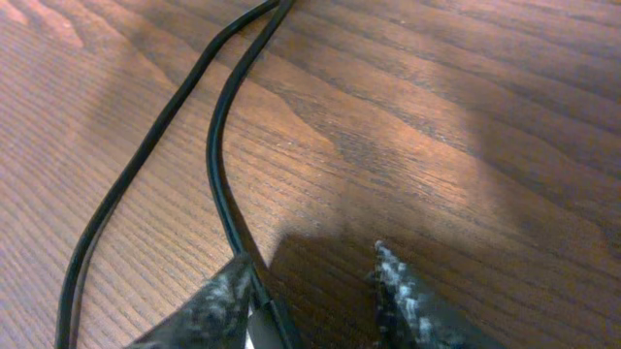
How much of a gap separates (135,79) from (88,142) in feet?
0.12

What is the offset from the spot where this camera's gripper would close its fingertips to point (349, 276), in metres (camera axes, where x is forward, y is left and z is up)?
(0.003, -0.013, 0.002)

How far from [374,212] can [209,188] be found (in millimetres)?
63

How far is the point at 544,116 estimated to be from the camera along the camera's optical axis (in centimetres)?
9.7

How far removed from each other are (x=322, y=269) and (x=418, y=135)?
2.15 inches

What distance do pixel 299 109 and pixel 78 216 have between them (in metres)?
0.11

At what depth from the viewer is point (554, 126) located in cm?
9.5

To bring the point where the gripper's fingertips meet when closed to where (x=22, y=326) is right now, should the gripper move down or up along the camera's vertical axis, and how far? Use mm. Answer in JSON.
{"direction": "down", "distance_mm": 27}

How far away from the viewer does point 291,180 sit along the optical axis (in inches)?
4.47

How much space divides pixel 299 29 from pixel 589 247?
0.12 metres

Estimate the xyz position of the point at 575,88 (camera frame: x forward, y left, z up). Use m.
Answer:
(0.097, -0.083, 0.026)

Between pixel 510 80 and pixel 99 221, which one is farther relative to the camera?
pixel 99 221

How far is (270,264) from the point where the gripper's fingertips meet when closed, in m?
0.02

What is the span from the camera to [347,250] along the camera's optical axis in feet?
0.33

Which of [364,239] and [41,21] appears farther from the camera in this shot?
[41,21]

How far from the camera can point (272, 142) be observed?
0.12 m

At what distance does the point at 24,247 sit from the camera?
0.457ft

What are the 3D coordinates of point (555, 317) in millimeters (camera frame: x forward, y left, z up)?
(81, -65, -38)

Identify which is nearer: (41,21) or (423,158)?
(423,158)

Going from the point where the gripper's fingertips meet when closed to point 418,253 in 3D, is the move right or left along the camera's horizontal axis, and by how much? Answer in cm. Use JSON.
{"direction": "right", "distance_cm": 3.4}

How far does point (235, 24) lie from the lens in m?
0.14

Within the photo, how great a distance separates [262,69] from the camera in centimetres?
13.3

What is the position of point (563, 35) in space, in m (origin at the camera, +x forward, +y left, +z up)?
(0.103, -0.084, 0.045)

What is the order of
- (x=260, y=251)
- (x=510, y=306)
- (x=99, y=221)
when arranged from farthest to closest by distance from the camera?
(x=99, y=221) → (x=260, y=251) → (x=510, y=306)

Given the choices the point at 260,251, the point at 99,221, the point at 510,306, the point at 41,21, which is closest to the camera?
the point at 510,306

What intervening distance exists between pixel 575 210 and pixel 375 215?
0.182ft

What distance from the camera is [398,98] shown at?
0.11 meters
